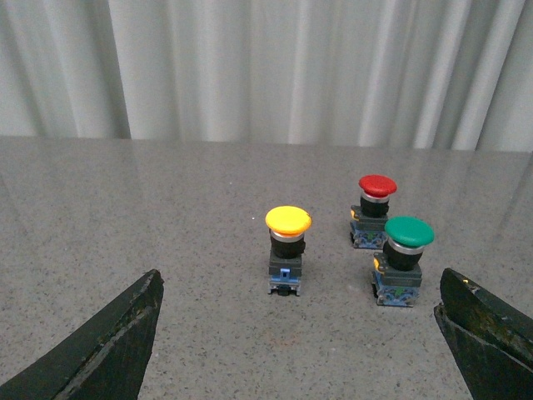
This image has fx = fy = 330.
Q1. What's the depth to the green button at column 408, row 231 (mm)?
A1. 265 mm

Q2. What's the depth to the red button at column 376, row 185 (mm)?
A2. 337 mm

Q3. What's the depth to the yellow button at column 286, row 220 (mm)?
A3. 281 mm

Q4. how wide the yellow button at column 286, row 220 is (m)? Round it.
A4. 0.04 m

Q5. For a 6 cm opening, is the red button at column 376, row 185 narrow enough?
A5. yes

